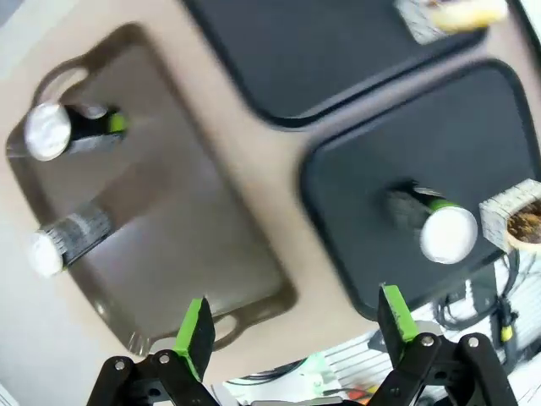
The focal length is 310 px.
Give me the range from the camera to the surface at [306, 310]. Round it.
It's about 0.39m away.

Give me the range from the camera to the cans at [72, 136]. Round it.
It's about 0.22m away.

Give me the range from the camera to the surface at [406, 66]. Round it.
It's about 0.30m away.

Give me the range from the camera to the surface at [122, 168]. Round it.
It's about 0.34m away.

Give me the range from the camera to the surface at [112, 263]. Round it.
It's about 0.38m away.

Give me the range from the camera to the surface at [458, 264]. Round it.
It's about 0.37m away.

